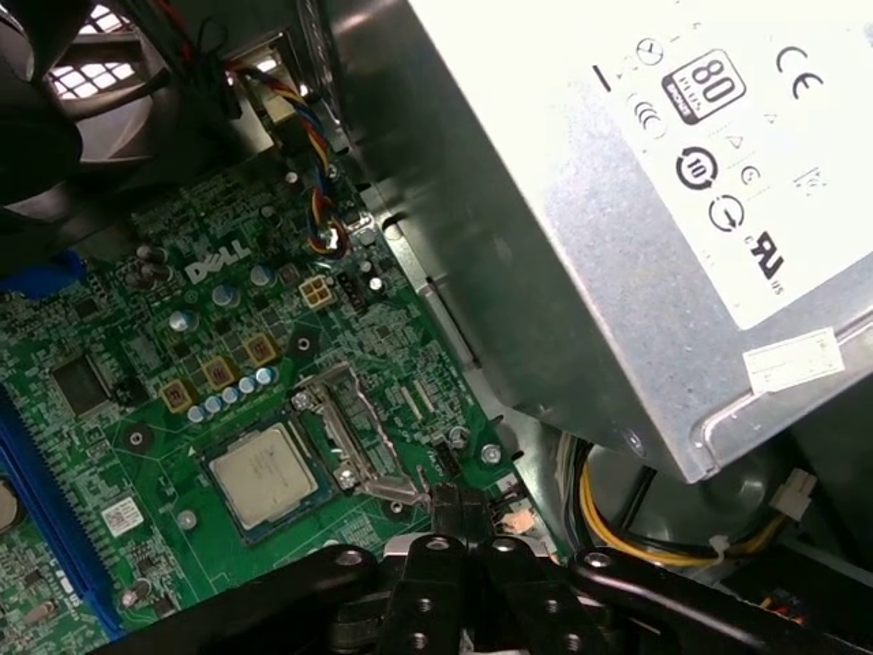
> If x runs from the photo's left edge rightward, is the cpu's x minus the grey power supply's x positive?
No
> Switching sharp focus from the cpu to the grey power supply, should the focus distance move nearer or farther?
Nearer
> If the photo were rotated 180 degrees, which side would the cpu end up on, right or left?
Right
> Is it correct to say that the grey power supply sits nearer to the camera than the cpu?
Yes
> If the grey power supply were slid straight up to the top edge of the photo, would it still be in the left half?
No
